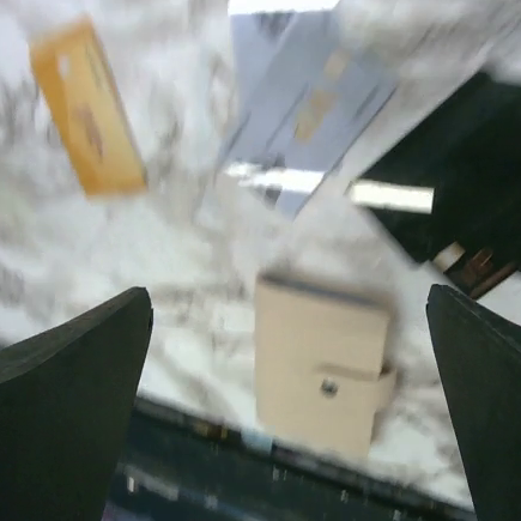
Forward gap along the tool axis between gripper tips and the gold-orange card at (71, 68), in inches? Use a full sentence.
The axial distance from the jaws to the gold-orange card at (71, 68) is 6.6 in.
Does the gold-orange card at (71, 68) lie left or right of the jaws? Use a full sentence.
To center on the gold-orange card at (71, 68), the arm must translate left.
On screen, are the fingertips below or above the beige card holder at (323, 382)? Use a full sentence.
In the shot, the fingertips are above the beige card holder at (323, 382).
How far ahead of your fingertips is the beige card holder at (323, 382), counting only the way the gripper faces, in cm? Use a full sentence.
The axial distance from the jaws to the beige card holder at (323, 382) is 3.0 cm.
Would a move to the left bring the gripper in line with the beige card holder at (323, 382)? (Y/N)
N
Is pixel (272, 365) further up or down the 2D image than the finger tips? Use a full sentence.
In the 2D image, pixel (272, 365) appears further down.
